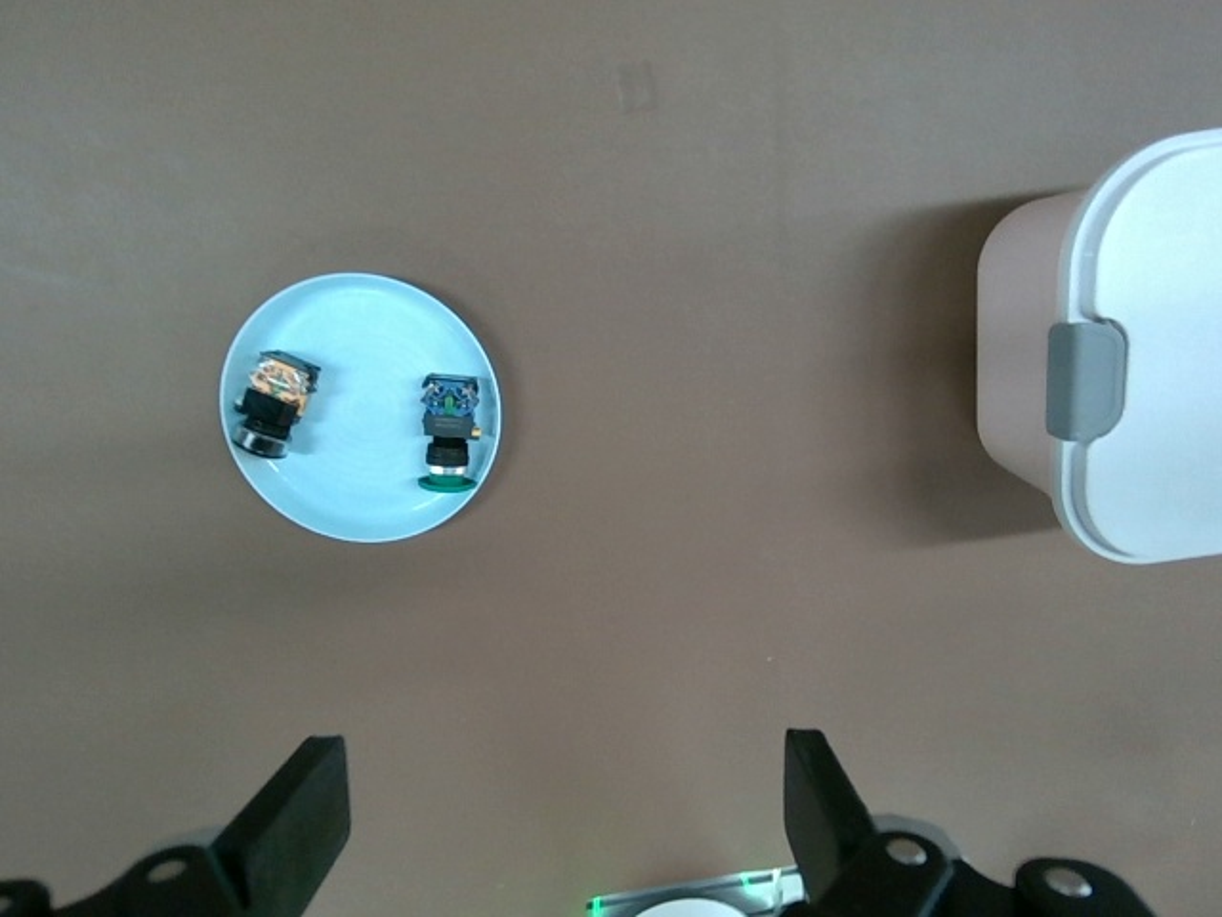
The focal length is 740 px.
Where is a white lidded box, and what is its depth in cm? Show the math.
Pixel: (1144, 363)
Endpoints: (1098, 178), (1098, 554)
Size in pixels = 554 - 178 = 376 px
Physical size ≈ 20.8 cm
Distance from the camera = focal length * physical size / size in pixels = 740 * 20.8 / 376 = 40.9 cm
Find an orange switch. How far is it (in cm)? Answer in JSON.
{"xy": [272, 398], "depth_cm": 47.9}
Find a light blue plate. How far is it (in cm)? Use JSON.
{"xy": [361, 503], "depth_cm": 53.0}
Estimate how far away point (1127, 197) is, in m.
0.371
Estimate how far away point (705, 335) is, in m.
0.523
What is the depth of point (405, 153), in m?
0.475
